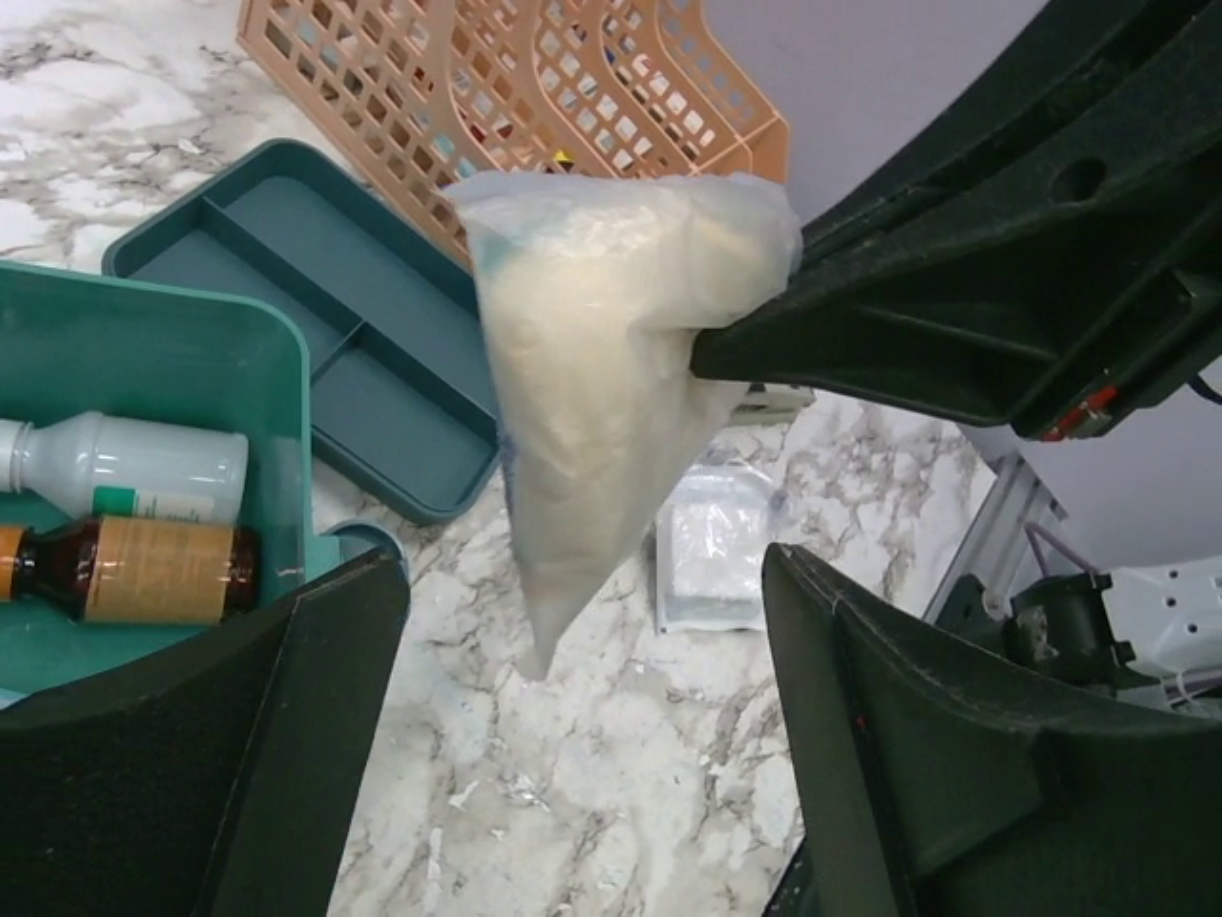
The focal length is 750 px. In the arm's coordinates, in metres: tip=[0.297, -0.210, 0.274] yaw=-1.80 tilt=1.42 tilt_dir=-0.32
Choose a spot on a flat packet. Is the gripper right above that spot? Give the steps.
Flat packet: pixel (716, 545)
Where the gripper would land: (527, 600)
Error right in the picture ≈ 0.219 m
Error up in the picture ≈ 0.137 m
Picture right, in the arm's axes = (cos(yaw), sin(yaw)) = (cos(-1.80), sin(-1.80)) = (-0.227, -0.974)
Picture up, in the arm's axes = (-sin(yaw), cos(yaw)) = (0.974, -0.227)
Move = error right × picture right + error up × picture up = 0.219 × (-0.227, -0.974) + 0.137 × (0.974, -0.227) = (0.084, -0.244) m
New position = tip + move = (0.297, -0.210) + (0.084, -0.244) = (0.381, -0.454) m
Distance to move = √(0.084² + (-0.244)²) = 0.258 m
Lined up (within 0.02 m)? 0.258 ≥ 0.02, so no
